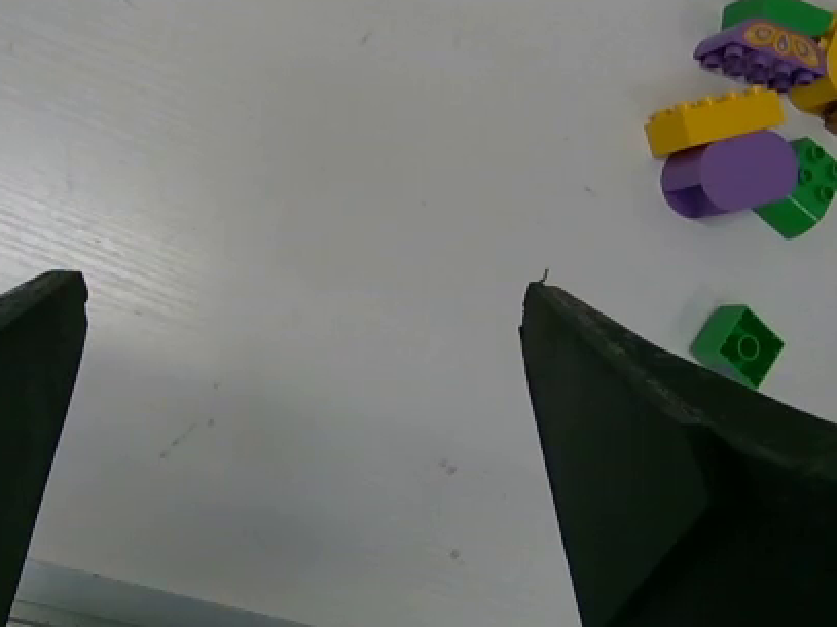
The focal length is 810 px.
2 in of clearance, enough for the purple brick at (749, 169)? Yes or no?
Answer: yes
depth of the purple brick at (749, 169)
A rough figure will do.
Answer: around 16 in
